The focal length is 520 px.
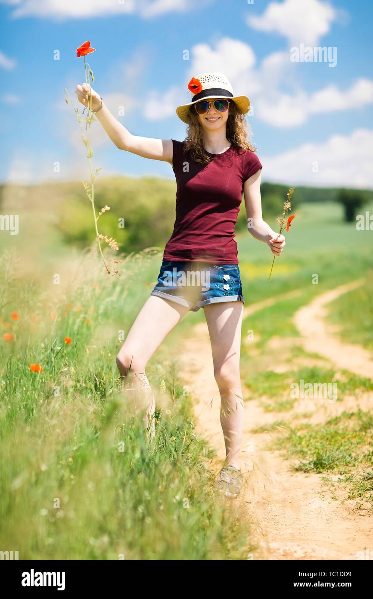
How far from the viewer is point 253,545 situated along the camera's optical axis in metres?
2.46

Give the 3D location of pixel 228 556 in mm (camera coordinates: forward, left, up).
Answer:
(2295, -189, -1140)

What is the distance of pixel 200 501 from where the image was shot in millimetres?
2471

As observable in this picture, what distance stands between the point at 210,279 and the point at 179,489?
1.10m

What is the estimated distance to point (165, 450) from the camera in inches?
111

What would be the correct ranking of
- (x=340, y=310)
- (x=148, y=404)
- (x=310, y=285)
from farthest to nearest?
(x=310, y=285), (x=340, y=310), (x=148, y=404)

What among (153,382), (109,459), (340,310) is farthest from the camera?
(340,310)

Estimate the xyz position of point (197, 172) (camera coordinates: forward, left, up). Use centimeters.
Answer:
(290, -6, 71)

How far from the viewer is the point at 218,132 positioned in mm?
3041

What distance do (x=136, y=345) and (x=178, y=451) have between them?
67cm

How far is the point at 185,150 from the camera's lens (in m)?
2.99

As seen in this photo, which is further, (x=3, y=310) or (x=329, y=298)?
(x=329, y=298)

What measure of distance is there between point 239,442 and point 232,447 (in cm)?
5

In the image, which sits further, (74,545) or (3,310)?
(3,310)

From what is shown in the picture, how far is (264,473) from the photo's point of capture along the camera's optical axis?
2.70 m

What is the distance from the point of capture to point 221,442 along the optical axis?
417 centimetres

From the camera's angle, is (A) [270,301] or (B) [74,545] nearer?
(B) [74,545]

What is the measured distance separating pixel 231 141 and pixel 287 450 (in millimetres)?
2416

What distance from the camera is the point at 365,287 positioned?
13.6m

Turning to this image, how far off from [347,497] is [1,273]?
294 centimetres

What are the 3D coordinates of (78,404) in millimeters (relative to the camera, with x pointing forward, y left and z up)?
(2635, 551, -533)

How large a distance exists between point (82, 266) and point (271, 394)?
7.80 feet
